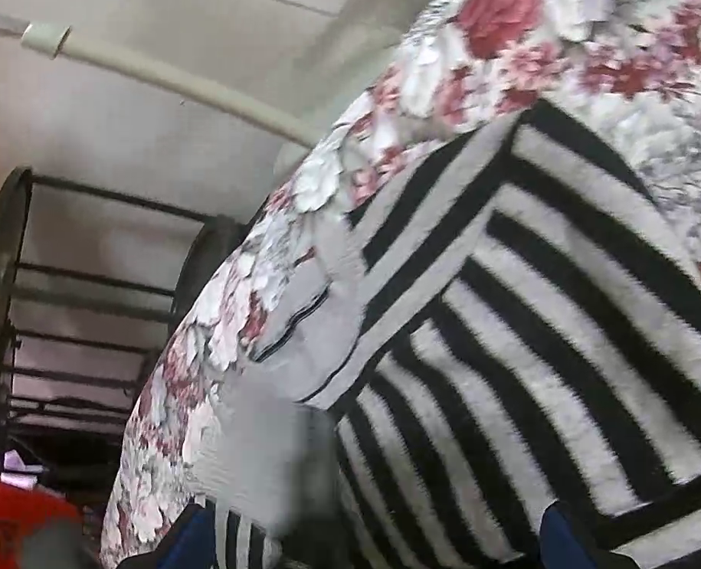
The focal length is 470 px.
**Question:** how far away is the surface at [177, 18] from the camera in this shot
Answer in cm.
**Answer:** roughly 57.7 centimetres

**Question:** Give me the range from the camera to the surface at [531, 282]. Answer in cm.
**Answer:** roughly 19.7 centimetres

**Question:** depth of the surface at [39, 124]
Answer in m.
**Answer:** roughly 0.674 metres

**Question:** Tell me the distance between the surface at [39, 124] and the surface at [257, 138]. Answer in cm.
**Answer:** roughly 40.8 centimetres

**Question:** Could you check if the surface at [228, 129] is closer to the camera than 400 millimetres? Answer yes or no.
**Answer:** no

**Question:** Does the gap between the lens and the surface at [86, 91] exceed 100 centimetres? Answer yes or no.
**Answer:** no

